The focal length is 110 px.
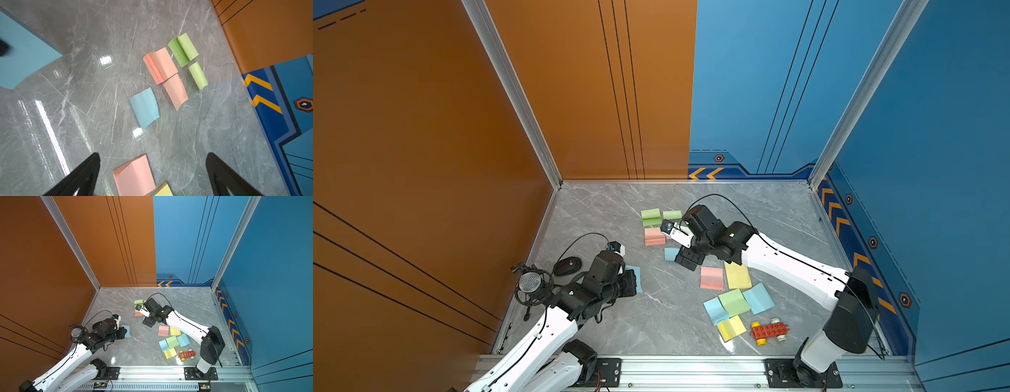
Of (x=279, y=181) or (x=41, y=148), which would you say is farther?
(x=279, y=181)

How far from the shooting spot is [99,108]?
246mm

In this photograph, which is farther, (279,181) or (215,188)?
(279,181)

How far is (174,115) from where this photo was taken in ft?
0.998

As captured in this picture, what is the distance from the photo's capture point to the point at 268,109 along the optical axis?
1.356 feet

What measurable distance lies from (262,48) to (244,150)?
0.326 m

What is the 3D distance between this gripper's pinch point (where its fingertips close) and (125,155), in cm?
18.6

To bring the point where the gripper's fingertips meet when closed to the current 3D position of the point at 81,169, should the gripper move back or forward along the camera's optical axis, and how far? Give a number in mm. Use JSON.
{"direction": "back", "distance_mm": 21}

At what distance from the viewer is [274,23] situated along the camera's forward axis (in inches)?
12.74

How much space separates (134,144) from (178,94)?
0.172m

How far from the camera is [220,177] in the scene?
78 millimetres

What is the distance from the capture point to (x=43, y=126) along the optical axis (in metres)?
0.211

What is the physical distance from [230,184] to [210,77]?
0.349m

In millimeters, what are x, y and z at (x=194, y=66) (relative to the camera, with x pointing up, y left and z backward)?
(84, -128, -341)

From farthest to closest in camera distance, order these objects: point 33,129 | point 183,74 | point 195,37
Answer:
point 195,37 → point 183,74 → point 33,129

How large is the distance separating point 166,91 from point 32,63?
0.829ft

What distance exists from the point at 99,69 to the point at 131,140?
17.2cm

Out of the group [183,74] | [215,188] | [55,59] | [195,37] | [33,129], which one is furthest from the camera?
[195,37]

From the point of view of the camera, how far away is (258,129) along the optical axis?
410mm

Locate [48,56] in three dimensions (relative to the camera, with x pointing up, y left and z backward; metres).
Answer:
(0.044, 0.128, -0.134)

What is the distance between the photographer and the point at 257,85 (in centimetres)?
41.4

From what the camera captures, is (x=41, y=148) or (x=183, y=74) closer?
(x=41, y=148)

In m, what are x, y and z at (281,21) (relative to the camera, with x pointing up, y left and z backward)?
(0.196, -0.364, -0.310)

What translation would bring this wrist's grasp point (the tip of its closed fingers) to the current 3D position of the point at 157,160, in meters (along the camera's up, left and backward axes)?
(-0.100, -0.012, -0.179)

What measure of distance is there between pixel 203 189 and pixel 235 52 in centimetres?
46.6

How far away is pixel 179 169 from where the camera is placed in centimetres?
28.9

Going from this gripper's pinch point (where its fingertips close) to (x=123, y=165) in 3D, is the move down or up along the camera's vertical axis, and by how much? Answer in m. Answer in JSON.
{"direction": "down", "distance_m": 0.095}
